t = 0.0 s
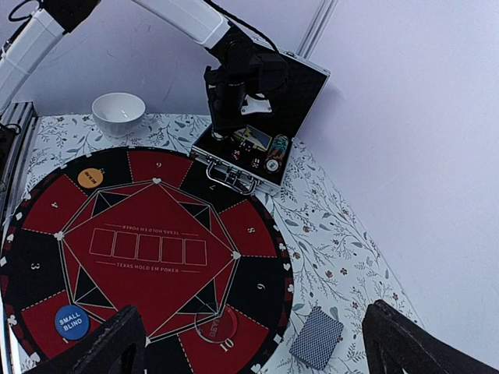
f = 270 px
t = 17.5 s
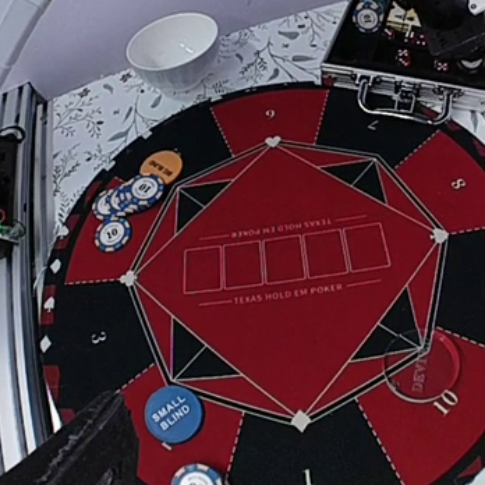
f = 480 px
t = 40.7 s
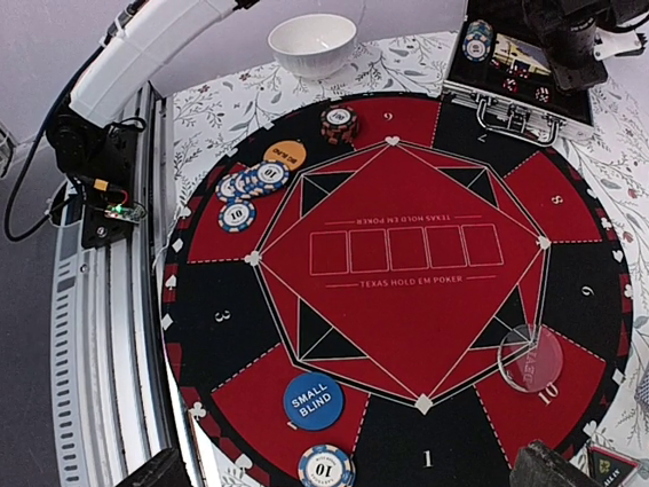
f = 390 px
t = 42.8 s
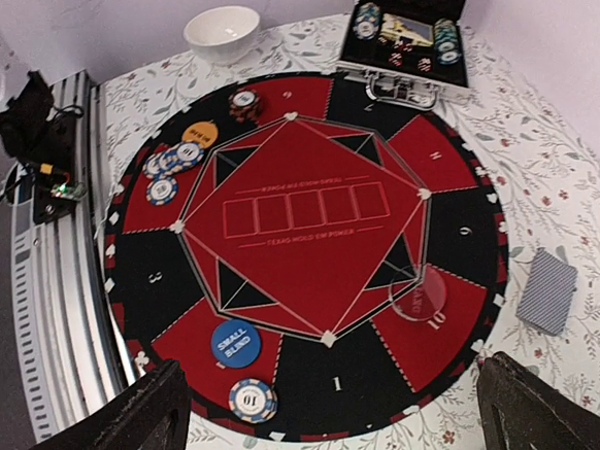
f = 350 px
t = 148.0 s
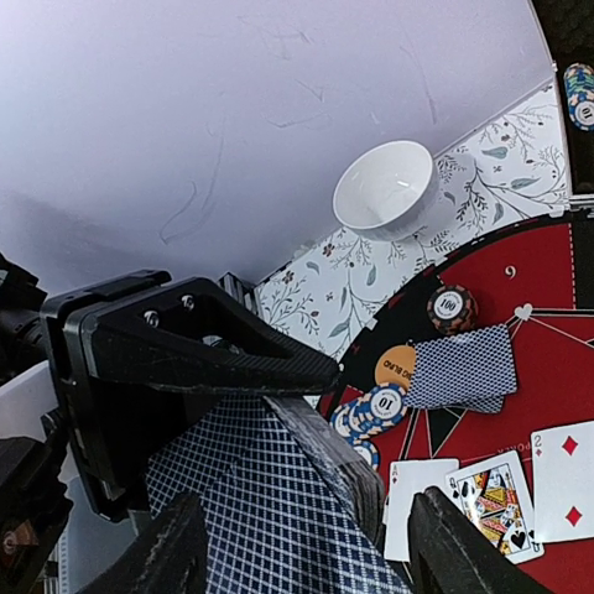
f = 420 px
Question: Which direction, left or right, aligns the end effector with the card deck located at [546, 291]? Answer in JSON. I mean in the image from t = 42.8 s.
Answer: {"answer": "right"}

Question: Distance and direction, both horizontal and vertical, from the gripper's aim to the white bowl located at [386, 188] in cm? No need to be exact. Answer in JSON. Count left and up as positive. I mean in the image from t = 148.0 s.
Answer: {"left_cm": -9, "up_cm": 0}

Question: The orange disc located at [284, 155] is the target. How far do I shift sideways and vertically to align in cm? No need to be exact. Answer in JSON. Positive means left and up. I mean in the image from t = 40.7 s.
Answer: {"left_cm": 7, "up_cm": 3}

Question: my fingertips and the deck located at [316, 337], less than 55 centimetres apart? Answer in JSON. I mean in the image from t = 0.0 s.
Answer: {"answer": true}

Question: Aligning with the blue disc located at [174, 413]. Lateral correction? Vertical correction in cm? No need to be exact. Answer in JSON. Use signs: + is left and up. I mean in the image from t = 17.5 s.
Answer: {"left_cm": 10, "up_cm": -22}

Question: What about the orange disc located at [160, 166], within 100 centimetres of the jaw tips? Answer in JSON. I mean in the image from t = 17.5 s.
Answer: {"answer": true}

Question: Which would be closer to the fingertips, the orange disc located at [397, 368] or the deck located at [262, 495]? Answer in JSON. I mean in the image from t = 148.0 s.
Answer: {"answer": "deck"}

